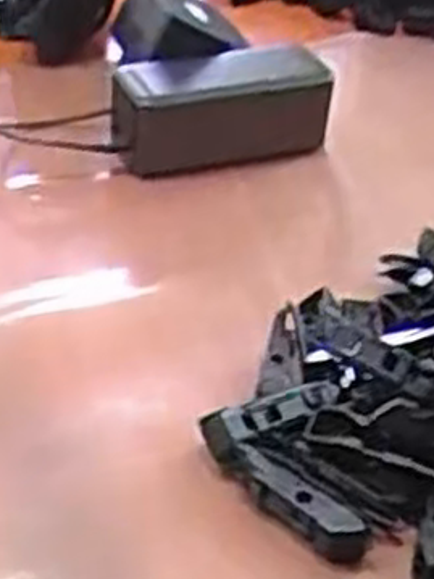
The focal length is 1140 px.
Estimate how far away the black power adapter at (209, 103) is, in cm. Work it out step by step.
Edge pixels: (110, 125), (332, 94)
Actual span: about 14.0 cm
Span in pixels = sqrt((332 - 110)^2 + (125 - 94)^2) = 224 px
Distance = focal length * actual span / span in pixels = 1140 * 14.0 / 224 = 71.2 cm
